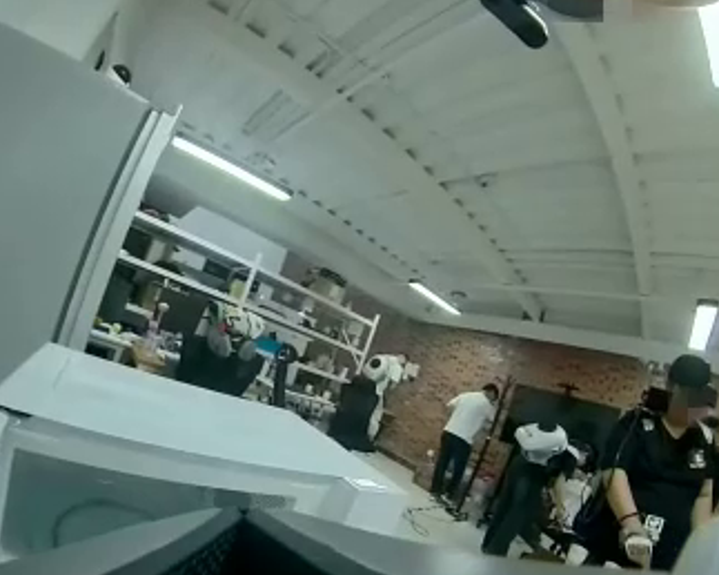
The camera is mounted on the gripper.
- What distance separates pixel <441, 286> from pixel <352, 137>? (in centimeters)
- 326cm
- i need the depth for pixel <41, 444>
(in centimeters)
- 15cm
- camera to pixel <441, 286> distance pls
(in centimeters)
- 531cm
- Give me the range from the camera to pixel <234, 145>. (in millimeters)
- 3290mm
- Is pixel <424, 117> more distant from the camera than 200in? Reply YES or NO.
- NO
